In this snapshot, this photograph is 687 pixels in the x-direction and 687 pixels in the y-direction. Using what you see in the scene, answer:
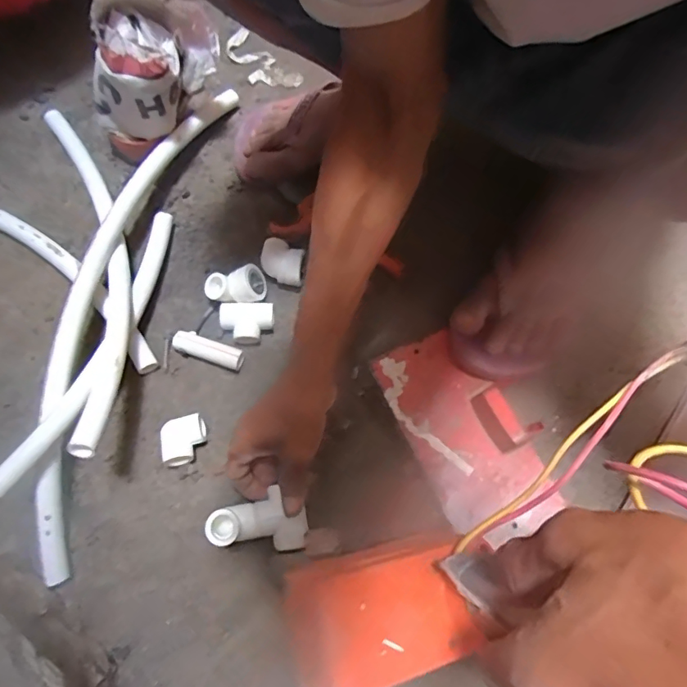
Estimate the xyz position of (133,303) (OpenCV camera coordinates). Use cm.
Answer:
(-20.9, -4.0, 47.1)

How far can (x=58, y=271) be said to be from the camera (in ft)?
1.697

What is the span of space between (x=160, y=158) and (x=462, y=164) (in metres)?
0.322

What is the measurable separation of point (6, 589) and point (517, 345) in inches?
19.27

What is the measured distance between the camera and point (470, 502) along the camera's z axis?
1.577ft

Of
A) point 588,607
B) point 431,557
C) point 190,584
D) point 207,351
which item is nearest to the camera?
point 588,607

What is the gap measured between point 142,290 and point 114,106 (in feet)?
0.648

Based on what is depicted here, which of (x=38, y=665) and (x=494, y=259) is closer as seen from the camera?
(x=38, y=665)

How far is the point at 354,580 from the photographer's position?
0.808 ft

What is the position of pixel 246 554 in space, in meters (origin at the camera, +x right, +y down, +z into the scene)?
(-0.087, 0.186, 0.447)

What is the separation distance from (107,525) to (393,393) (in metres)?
0.296

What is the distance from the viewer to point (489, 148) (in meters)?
0.501

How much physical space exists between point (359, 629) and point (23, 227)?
0.508 m

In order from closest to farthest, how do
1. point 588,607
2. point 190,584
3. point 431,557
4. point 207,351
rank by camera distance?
point 588,607 < point 431,557 < point 190,584 < point 207,351

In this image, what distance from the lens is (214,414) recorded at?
1.581 ft

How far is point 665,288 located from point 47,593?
686 mm

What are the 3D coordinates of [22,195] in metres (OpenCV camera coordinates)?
(-0.378, -0.174, 0.539)

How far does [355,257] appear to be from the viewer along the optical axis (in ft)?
1.203

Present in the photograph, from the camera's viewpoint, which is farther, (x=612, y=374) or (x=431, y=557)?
(x=612, y=374)

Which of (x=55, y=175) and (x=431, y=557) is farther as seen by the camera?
(x=55, y=175)

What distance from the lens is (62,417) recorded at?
0.415 meters

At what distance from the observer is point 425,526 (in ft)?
1.555

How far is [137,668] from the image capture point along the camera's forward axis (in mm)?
411
